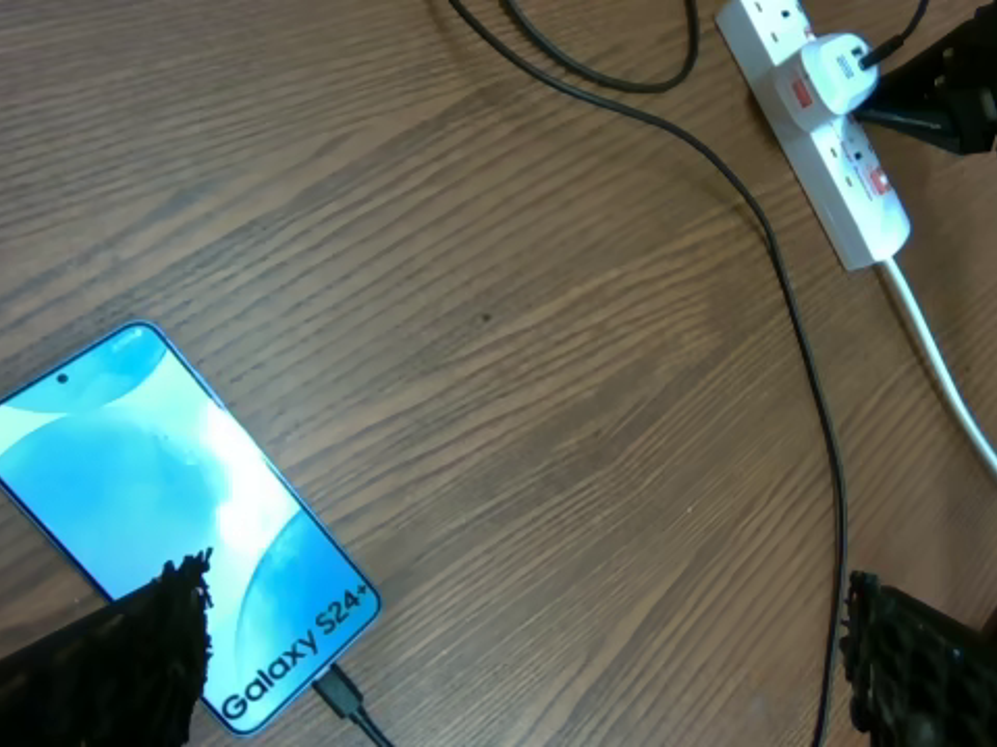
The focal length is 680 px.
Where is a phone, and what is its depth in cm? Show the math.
Pixel: (119, 453)
Endpoints: (48, 373), (319, 673)
Apparent span = sqrt((319 - 48)^2 + (673 - 373)^2) = 404 px
Actual span ≈ 15.6 cm
Distance = focal length * actual span / apparent span = 680 * 15.6 / 404 = 26.3 cm
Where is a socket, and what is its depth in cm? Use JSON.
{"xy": [871, 239], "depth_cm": 45.8}
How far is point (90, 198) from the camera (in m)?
0.272
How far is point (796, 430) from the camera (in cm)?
43.2
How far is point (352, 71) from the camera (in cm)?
33.3
